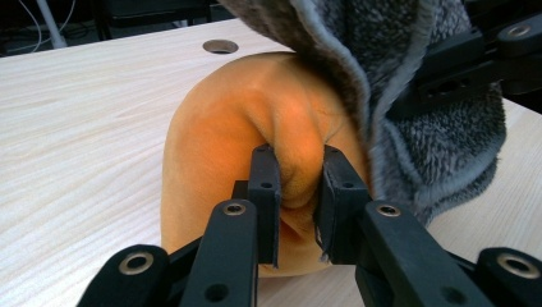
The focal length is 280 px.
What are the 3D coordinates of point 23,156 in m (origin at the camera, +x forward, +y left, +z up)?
(0.211, 0.190, -0.002)

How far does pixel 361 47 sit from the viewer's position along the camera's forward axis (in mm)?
104

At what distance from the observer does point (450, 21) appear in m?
0.097

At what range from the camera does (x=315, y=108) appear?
0.377 feet

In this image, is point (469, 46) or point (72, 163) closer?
point (469, 46)

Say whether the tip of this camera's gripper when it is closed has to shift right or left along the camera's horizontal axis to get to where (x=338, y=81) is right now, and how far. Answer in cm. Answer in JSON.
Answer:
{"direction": "right", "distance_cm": 2.0}

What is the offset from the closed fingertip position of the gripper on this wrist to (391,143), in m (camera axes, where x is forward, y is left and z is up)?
(0.005, -0.042, 0.012)

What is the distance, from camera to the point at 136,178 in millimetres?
209

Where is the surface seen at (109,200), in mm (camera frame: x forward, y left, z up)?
(192, 113, -32)

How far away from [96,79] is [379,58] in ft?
0.992

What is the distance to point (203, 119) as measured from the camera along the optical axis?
102mm

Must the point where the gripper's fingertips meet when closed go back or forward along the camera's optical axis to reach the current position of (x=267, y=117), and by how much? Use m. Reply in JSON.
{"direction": "back", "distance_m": 0.020}

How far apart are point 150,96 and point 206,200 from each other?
0.720 feet

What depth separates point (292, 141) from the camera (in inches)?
3.49

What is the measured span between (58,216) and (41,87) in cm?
17.1

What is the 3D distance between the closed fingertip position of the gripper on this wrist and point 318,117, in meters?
0.025

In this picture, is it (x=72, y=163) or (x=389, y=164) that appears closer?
(x=389, y=164)

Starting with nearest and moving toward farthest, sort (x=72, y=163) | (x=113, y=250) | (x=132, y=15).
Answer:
(x=113, y=250) < (x=72, y=163) < (x=132, y=15)

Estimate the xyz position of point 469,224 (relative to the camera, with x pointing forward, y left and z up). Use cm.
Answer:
(21.2, -15.3, -5.5)

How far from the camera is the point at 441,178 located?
0.115 meters

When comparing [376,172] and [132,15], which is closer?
[376,172]

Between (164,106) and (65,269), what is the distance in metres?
0.164

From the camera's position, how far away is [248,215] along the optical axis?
0.066 m

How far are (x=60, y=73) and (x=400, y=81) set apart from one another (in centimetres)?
34.3

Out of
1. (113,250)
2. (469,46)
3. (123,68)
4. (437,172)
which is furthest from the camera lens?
(123,68)

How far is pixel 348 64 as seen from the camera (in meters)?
0.103

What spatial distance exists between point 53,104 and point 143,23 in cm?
93.2
